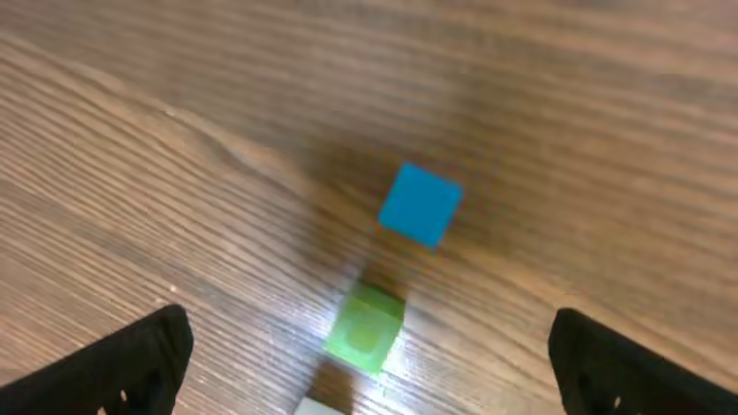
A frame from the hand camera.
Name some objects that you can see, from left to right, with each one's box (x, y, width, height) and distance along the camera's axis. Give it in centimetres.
green cube: [325, 284, 80, 91]; 15.2 cm
blue cube: [379, 164, 85, 84]; 14.9 cm

